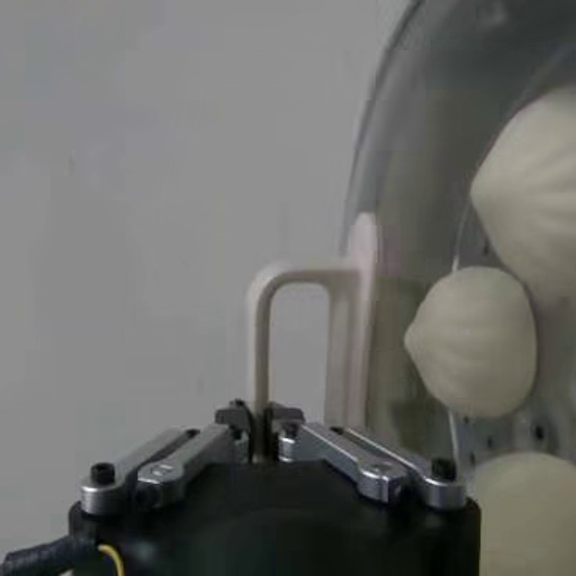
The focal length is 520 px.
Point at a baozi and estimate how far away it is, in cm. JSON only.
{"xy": [470, 332], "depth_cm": 25.7}
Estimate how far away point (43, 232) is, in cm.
53.8
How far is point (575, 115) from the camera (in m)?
0.197
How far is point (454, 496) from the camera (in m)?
0.153
